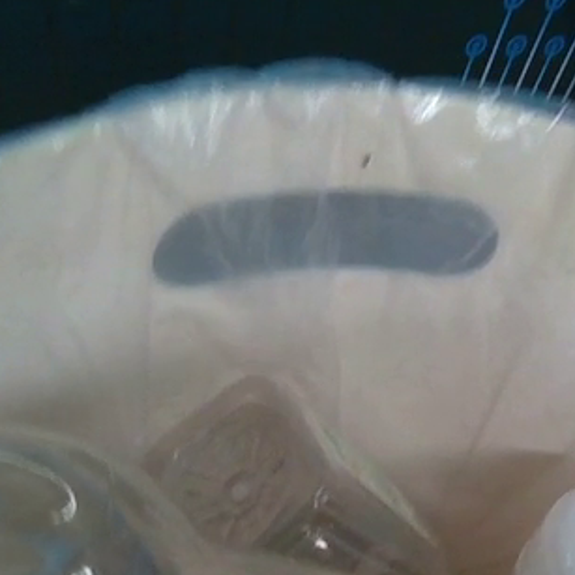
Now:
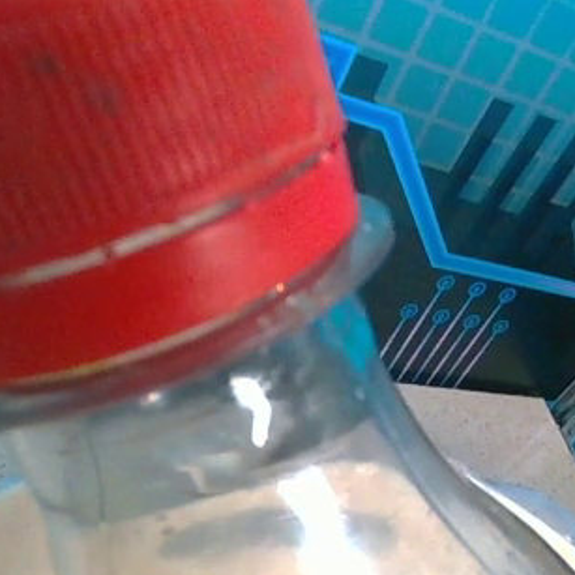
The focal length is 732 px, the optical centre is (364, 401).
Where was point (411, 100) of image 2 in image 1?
out of view
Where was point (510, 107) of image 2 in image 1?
out of view
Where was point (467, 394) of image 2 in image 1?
hidden
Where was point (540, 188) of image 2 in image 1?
out of view
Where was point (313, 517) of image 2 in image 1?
out of view
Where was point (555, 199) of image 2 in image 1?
out of view
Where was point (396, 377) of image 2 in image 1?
hidden
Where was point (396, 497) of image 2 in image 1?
moved
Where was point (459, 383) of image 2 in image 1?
hidden
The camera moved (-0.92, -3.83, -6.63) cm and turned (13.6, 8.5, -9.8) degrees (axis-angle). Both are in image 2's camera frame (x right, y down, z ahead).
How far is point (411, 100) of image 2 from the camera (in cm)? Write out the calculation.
In image 1: out of view, so can't triangulate
Estimated depth ≈ 51.3 cm
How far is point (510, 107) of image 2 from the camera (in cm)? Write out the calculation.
In image 1: out of view, so can't triangulate
Estimated depth ≈ 53.8 cm
